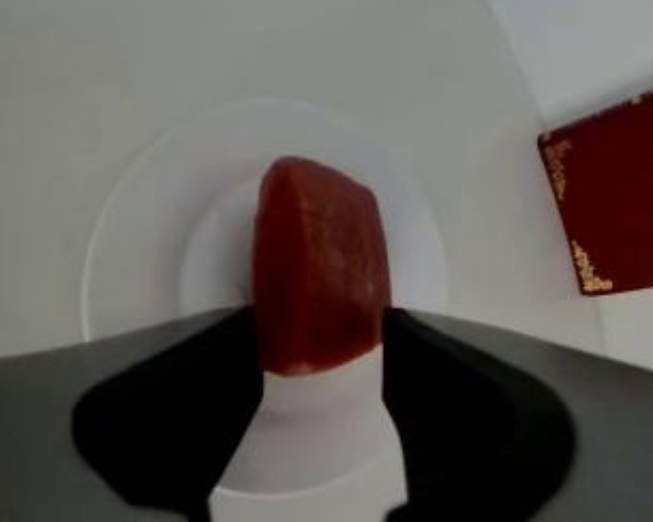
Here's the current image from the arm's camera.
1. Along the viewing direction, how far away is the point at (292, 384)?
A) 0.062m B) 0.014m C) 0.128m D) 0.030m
C
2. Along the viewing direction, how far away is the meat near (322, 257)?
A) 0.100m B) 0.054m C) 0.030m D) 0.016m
A
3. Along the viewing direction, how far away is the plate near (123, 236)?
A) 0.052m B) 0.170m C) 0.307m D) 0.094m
D
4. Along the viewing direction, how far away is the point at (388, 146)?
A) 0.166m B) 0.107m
A
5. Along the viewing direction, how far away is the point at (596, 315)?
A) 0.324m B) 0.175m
A
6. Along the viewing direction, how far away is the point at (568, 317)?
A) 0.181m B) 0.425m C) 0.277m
C
